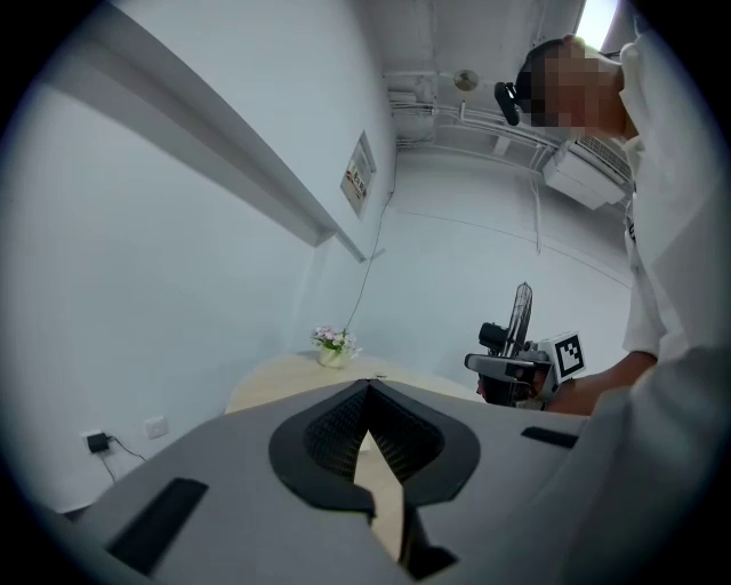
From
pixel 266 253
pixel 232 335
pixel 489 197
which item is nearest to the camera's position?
pixel 232 335

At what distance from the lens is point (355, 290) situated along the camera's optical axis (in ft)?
6.05

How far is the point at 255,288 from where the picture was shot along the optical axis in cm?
78.2

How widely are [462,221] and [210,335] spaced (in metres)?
2.26

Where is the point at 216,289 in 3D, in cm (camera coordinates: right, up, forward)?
(-61.5, 1.0, 58.0)

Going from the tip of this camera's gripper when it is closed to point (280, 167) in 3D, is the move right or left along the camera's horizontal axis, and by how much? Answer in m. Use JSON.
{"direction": "left", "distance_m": 0.358}

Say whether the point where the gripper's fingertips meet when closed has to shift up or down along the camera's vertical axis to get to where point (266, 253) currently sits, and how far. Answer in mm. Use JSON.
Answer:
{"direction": "up", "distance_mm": 255}

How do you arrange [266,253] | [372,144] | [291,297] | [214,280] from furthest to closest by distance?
[372,144] → [291,297] → [266,253] → [214,280]

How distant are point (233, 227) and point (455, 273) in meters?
1.80

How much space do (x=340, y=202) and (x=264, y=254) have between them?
1.889 ft

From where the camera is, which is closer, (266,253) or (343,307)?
(266,253)

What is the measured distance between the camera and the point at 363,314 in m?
1.82

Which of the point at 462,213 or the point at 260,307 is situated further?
the point at 462,213

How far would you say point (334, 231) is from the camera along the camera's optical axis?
1164mm

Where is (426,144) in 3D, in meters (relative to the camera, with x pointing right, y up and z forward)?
(0.757, 1.843, 1.691)

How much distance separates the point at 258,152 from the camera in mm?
487

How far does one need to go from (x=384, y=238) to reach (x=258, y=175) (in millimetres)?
1428

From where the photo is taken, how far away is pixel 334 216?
39.50 inches

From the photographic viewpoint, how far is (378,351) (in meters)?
1.74

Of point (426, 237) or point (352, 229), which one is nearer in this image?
point (352, 229)

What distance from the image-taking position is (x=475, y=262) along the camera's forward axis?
159.9 centimetres

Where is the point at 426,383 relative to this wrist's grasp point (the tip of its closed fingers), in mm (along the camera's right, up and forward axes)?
(292, -398, 658)

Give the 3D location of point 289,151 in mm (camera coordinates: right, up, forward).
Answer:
(-305, 565, 543)

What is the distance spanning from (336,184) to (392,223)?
105.8cm

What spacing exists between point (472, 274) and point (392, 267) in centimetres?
83.8

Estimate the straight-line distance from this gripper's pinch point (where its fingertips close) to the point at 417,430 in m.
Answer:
0.05

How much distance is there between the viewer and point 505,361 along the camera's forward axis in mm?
205
